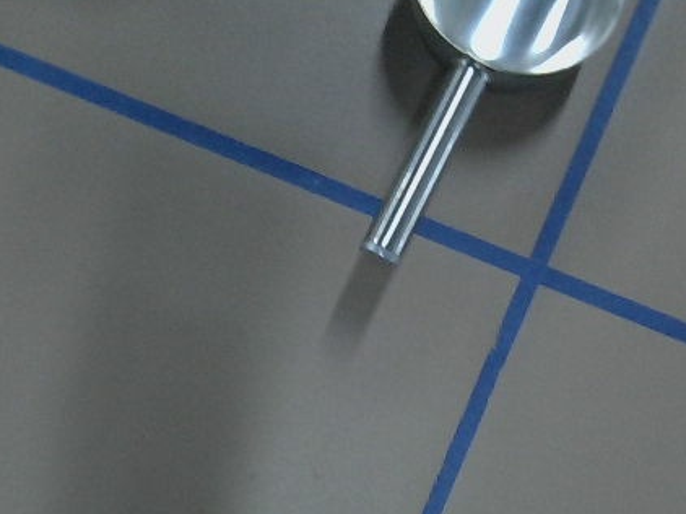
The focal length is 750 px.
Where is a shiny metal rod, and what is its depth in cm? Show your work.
Pixel: (392, 226)
Edge pixels: (379, 254), (474, 62)
Size in pixels = sqrt((474 - 379)^2 + (254 - 62)^2) = 214 px
Actual size ≈ 9.6 cm
Distance = focal length * actual size / size in pixels = 750 * 9.6 / 214 = 33.6 cm
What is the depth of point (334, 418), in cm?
38.3
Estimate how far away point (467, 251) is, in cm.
37.8
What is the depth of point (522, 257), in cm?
38.0
